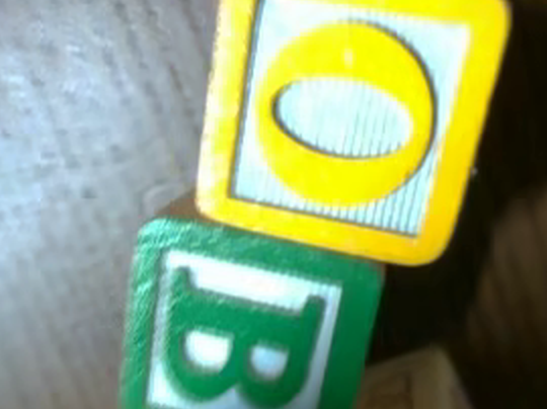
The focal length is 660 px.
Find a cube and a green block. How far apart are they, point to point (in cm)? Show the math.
Cube: pixel (361, 43), depth ≈ 6.6 cm
Green block: pixel (252, 304), depth ≈ 7.9 cm
Difference across the image ≈ 2.9 cm
Depth difference = 7.9 - 6.6 = 1.3 cm
Distance = √(difference across the image² + depth difference²) = √(2.9² + 1.3²) = 3.2 cm
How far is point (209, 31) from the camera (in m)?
0.097
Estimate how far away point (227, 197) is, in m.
0.074
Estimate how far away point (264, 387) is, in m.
0.083
